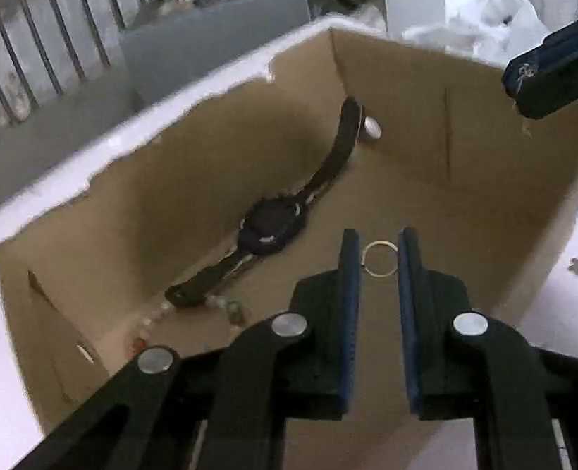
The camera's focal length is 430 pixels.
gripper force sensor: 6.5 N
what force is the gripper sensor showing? the gripper force sensor is showing 6.5 N.
Given the point at (576,265) and the point at (438,183), return the one farther from the camera. The point at (438,183) is further.
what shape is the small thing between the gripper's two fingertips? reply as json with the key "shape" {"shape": "ring"}
Order the open cardboard box at (490,181) and the point at (343,338) by distance to the camera: which is closest? That's the point at (343,338).
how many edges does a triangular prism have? a triangular prism has nine edges.
Which of the black wristwatch at (272,231) and the point at (513,264) is the camera farther from? The black wristwatch at (272,231) sits farther back.
Depth estimate for the point at (293,179), please. 36.2cm from the camera.
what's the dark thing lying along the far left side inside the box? it's a black wristwatch with its strap stretched out.
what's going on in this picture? a dark two-fingered gripper is reaching into an open cardboard box that holds a watch, a small gold ring and some beads.
